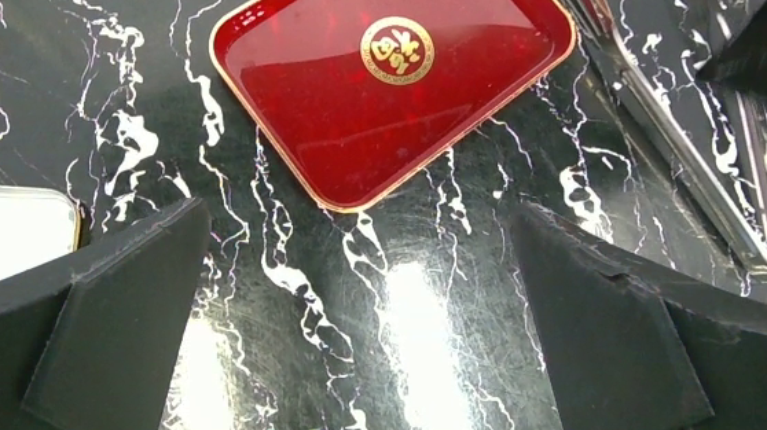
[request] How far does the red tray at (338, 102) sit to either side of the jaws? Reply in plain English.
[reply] It comes to 2.0 cm to the left.
